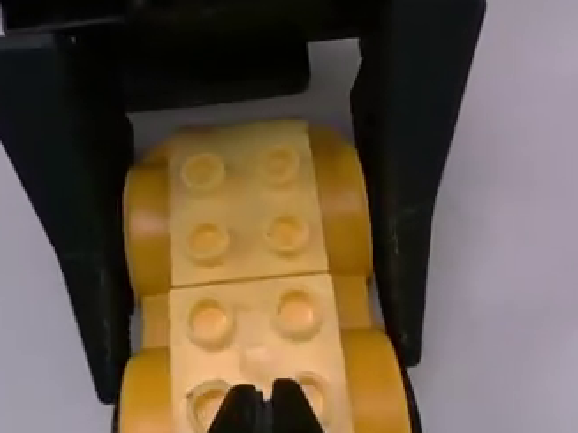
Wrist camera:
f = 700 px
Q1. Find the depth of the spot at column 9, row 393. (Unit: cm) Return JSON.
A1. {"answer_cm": 16.8}

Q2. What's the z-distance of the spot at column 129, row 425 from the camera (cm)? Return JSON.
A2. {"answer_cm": 13.0}

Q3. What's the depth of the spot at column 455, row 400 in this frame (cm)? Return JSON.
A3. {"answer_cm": 16.5}

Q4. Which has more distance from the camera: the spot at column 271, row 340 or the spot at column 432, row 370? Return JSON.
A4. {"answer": "spot at column 432, row 370"}

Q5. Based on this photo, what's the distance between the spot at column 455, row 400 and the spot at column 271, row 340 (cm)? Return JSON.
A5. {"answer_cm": 5.7}

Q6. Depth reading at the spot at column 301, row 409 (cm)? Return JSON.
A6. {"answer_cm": 8.4}

